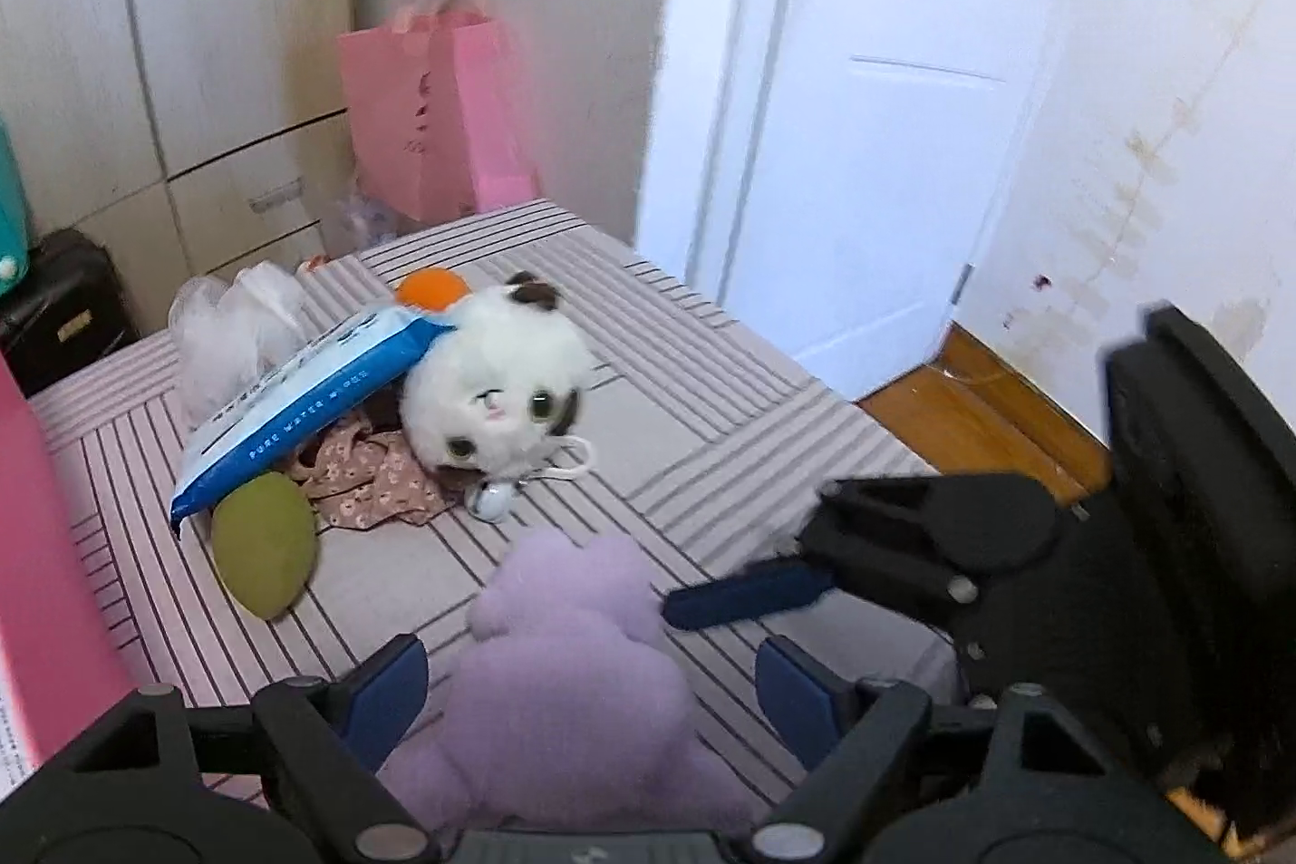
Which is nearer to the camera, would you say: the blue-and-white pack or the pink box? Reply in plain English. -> Looks like the pink box.
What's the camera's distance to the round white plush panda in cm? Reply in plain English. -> 22.6 cm or so.
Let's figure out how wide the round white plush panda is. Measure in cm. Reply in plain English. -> 5.7 cm wide.
